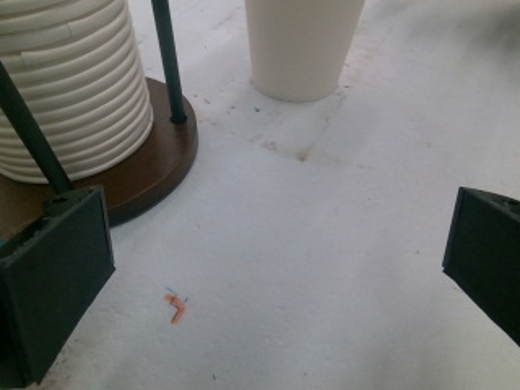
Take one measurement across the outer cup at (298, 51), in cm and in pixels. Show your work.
True size ≈ 5.2 cm
Edge pixels: (251, 51), (346, 51)
Size in pixels = 346 - 251 = 95 px
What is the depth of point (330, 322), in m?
0.118
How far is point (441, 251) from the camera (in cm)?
13.8
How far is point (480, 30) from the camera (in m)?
0.273
